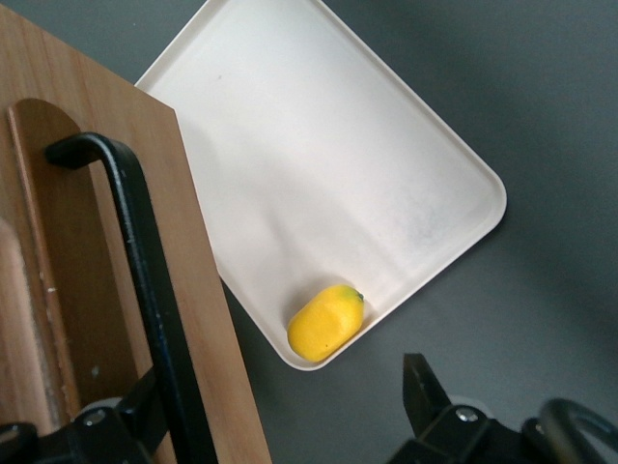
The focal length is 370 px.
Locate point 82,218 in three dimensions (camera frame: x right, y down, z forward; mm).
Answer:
(-90, -5, 144)

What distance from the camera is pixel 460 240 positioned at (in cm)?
34.0

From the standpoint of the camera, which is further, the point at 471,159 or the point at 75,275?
the point at 471,159

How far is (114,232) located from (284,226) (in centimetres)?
23.8

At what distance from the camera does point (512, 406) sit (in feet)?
1.072

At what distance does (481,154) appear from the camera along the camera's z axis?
1.107 ft

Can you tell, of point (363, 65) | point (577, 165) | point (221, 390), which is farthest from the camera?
point (363, 65)

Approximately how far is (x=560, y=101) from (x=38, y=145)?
14.75 inches

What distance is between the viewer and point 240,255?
0.403 m

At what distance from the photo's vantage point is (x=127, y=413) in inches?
4.15

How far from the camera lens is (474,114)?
0.340m

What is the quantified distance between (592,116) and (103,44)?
1.769ft

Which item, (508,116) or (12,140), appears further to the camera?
(508,116)

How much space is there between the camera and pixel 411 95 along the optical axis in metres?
0.347

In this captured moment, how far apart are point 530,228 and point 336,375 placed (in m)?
0.228

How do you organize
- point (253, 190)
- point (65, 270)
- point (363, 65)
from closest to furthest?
1. point (65, 270)
2. point (363, 65)
3. point (253, 190)

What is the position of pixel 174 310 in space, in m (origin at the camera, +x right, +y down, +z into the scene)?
(-0.046, 0.026, 0.124)

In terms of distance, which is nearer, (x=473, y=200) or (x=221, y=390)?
(x=221, y=390)

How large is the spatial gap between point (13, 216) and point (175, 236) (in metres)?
0.081

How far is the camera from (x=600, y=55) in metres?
0.312

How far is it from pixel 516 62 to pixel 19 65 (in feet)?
1.183

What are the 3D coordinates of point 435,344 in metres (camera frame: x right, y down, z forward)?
(0.114, 0.105, 0.346)

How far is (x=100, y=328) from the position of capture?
0.452 feet
